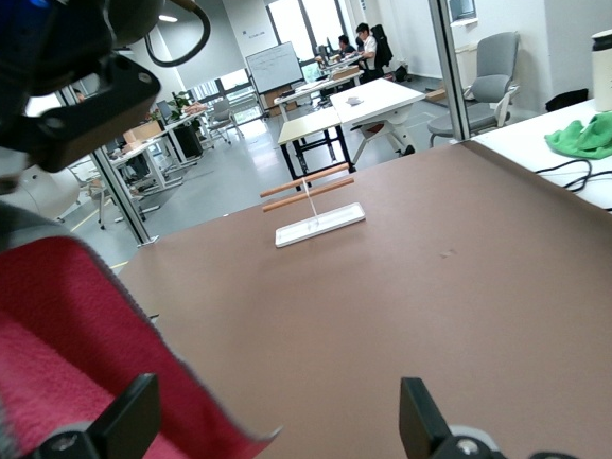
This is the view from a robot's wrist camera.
Query: camera to the spot at 42,345 distance pls
No need to be exact.
Result: I'd say 0.17 m.
Query: Check whether the distance from the camera to the cloth at 63,330 exceeds 0.09 m. Return a boolean.
Result: true
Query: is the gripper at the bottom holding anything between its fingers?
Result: no, its fingers are open with nothing held between them.
Query: Let me know the depth of the spot at 117,188. No need to be exact.
Result: 1.44 m.
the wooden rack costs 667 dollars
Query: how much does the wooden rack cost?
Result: the wooden rack costs 667 dollars.
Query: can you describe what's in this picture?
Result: a robot gripper is over a brown tabletop with a small wooden-barred rack on a white base and a red cloth at the left, with desks, chairs and people in the room behind.
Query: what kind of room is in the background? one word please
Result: office
